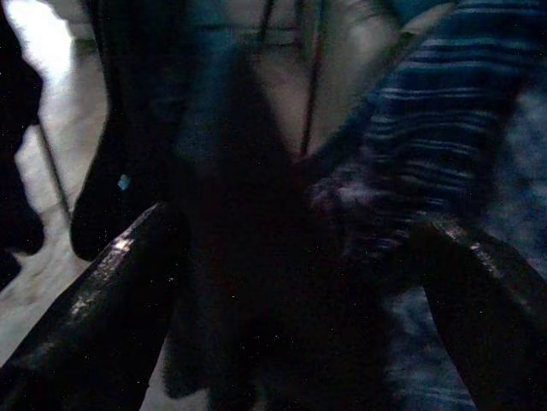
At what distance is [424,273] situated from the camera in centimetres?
9.4

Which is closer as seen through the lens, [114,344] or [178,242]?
[114,344]

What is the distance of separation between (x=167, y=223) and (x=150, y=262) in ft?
0.045

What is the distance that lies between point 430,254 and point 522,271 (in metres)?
0.025

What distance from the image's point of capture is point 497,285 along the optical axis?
2.60 inches

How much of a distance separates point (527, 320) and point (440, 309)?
27 mm

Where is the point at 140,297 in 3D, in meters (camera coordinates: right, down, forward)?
(-0.027, 0.019, 0.069)

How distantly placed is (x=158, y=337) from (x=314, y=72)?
2.715 feet

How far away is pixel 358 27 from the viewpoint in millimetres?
807

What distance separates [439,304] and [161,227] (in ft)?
0.234

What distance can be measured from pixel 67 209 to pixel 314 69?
25.88 inches

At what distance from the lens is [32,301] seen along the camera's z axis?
74.2cm

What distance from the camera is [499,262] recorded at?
0.069 m

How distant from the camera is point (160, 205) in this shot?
3.68 inches

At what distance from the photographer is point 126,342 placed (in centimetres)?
6.4

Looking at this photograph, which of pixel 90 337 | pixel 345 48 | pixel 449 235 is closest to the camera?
pixel 90 337

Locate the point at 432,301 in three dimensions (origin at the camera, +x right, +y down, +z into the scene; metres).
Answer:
(0.042, 0.026, 0.090)

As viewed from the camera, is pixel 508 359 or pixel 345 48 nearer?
pixel 508 359

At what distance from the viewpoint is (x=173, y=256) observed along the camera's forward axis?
0.288ft

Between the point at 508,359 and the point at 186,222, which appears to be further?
the point at 186,222

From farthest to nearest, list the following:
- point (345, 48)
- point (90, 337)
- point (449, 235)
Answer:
point (345, 48) → point (449, 235) → point (90, 337)

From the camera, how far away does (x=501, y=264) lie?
0.069 metres

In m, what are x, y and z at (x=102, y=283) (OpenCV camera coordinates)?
(-0.031, 0.015, 0.063)
